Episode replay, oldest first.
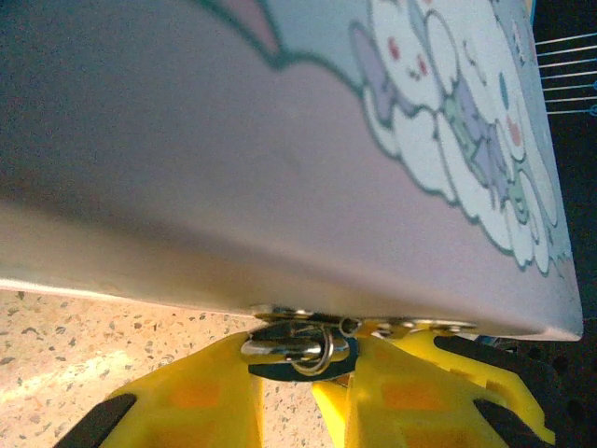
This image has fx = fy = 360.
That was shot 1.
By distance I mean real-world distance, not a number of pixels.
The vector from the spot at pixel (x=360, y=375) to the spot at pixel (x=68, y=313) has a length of 9.2 cm.
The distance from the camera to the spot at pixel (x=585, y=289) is 54.6 cm.
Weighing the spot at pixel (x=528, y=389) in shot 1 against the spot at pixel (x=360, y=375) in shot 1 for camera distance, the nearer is the spot at pixel (x=360, y=375) in shot 1.
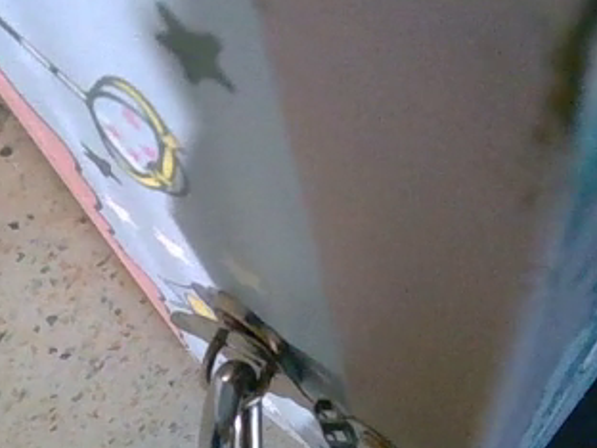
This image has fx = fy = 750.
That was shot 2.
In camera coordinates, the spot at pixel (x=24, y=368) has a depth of 13.7 cm.
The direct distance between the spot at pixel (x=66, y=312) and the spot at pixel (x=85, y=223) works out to 2.1 cm.
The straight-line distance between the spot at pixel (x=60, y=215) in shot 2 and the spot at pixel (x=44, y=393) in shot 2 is 4.5 cm.
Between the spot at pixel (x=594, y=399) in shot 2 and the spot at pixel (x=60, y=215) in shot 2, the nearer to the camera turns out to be the spot at pixel (x=60, y=215) in shot 2.
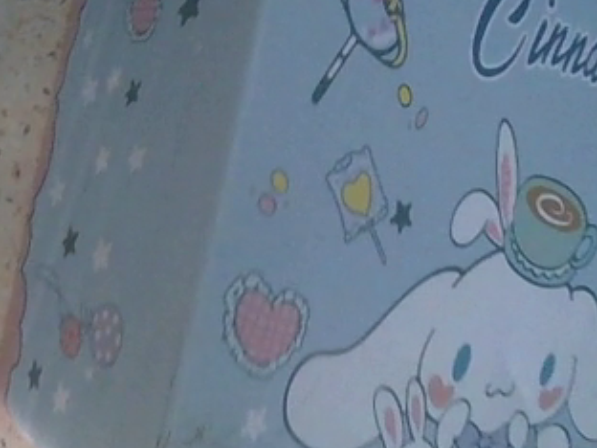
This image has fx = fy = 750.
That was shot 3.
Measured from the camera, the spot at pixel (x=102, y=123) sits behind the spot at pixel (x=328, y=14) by 2.8 cm.
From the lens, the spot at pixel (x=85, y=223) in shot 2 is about 13.0 cm away.
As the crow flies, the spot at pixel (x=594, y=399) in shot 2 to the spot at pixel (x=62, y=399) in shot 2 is 61.6 cm.
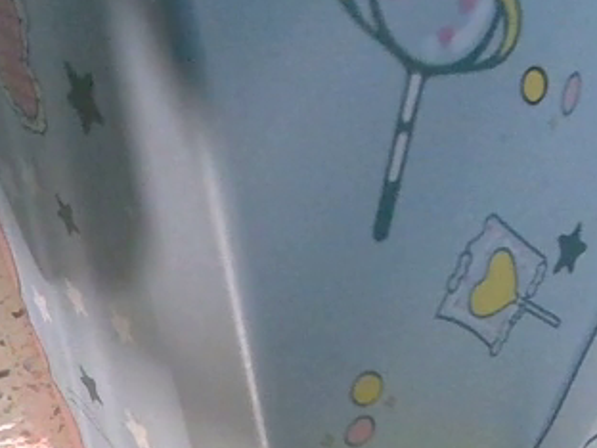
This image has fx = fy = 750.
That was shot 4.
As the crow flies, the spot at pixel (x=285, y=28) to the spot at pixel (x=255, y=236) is 1.5 cm.
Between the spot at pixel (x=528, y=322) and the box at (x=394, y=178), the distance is 2.9 cm.
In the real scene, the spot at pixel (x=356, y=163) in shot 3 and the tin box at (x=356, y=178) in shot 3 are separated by 0.3 cm, point to point.
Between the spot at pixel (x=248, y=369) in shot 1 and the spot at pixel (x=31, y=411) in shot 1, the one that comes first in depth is the spot at pixel (x=248, y=369) in shot 1.
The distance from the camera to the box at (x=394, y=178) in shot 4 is 6.2 cm.
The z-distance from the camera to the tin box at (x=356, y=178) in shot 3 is 13.0 cm.
